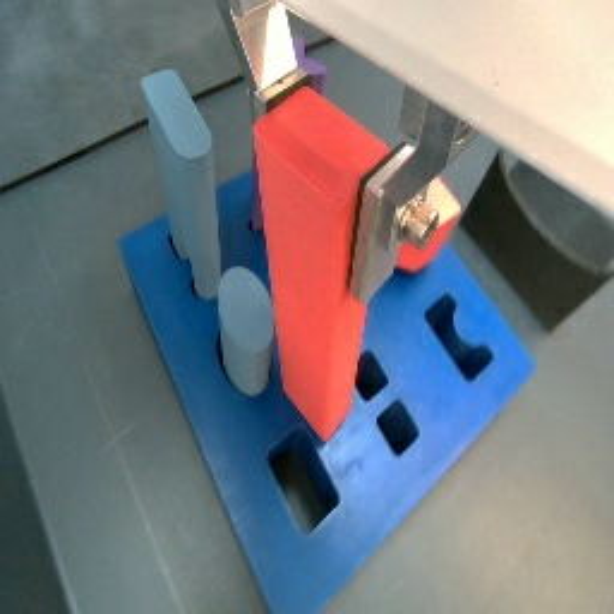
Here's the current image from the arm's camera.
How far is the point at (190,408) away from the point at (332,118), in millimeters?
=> The distance is about 167 mm.
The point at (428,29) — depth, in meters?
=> Somewhere near 0.071 m.
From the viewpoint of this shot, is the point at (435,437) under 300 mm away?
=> Yes
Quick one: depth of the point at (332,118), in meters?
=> Estimated at 0.123 m.
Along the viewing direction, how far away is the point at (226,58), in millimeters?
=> Around 420 mm.
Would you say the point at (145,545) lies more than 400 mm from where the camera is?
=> No
